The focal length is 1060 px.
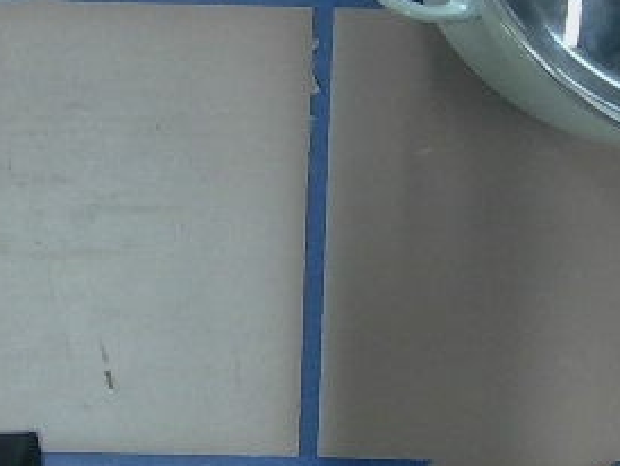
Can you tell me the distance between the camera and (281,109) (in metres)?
0.509

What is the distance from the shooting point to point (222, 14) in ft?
1.640

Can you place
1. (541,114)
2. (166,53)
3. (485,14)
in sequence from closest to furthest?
(485,14) < (541,114) < (166,53)

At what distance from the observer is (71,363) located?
20.91 inches

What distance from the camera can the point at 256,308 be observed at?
1.733 ft

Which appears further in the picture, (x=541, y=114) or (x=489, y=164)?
(x=489, y=164)

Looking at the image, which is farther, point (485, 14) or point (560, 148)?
point (560, 148)

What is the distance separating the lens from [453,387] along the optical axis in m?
0.539

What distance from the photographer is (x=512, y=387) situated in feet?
1.769

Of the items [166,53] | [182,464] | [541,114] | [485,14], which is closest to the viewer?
[485,14]

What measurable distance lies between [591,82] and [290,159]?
17.5 cm

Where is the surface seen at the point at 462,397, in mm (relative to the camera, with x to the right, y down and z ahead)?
(77, 83, 540)

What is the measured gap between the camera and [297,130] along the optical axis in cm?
51.1

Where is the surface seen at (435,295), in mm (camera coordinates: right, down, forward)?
(62, 31, 529)

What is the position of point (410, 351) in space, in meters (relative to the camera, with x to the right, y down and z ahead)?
(0.050, 0.059, 0.534)

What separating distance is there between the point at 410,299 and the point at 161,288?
0.124 metres

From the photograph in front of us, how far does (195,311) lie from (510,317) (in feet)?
0.514

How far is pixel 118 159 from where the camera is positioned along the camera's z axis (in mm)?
512

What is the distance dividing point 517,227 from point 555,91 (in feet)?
0.483

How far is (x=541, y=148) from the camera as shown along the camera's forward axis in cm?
51.6

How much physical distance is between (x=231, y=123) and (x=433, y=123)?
0.097 metres

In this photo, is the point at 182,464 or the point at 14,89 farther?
the point at 182,464

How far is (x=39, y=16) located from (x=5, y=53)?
0.079 feet
